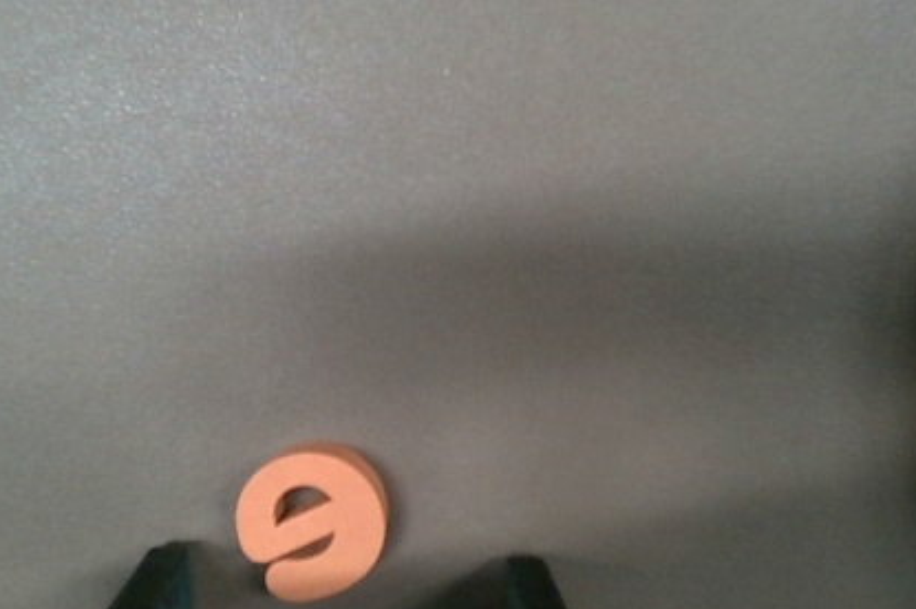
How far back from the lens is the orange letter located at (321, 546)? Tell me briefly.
The distance from the camera to the orange letter located at (321, 546) is 14.6 centimeters.
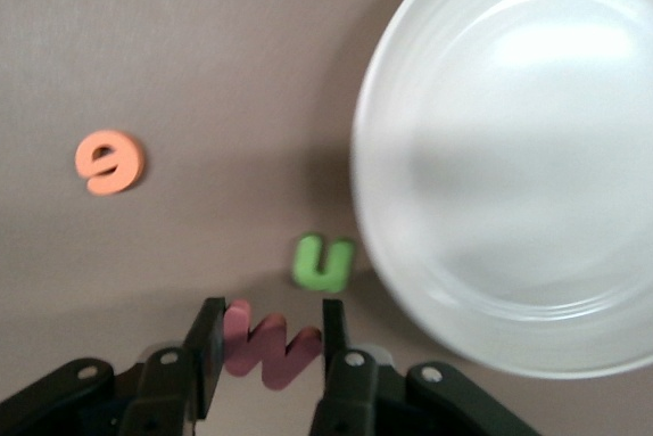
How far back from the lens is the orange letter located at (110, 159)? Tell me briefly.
The distance from the camera to the orange letter located at (110, 159) is 18.2 centimeters.
